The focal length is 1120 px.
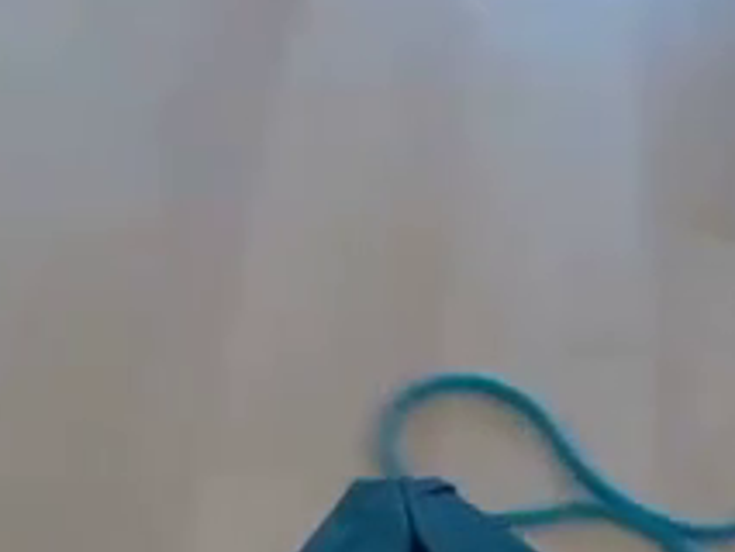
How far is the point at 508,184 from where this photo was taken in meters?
0.28

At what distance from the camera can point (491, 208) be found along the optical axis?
27.4cm

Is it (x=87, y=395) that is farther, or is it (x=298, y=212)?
(x=298, y=212)

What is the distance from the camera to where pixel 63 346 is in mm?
236

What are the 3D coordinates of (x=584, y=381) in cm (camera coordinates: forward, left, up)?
(24.7, -4.6, -2.3)

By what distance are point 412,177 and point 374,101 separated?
0.03 meters

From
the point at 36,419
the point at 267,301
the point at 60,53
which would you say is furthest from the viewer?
the point at 60,53

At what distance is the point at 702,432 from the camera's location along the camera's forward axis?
24.3 cm

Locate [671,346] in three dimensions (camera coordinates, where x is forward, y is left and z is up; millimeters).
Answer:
(255, -66, -16)

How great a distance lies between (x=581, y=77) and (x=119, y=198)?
0.13 metres

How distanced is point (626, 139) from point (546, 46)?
3.7 centimetres

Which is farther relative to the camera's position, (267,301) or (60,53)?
(60,53)

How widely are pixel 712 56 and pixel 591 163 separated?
0.185ft

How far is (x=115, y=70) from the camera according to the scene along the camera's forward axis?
0.943 ft

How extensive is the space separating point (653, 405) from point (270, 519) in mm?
87

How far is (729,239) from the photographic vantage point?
27.6 centimetres

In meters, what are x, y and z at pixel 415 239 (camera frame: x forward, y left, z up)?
(0.265, -0.010, 0.008)

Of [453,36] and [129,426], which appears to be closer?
[129,426]

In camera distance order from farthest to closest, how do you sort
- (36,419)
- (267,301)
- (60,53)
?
(60,53) > (267,301) > (36,419)

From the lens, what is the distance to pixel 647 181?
28.5 centimetres

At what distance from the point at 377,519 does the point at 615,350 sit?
16.7 centimetres

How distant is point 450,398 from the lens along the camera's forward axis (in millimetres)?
240

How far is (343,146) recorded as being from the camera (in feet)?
0.92
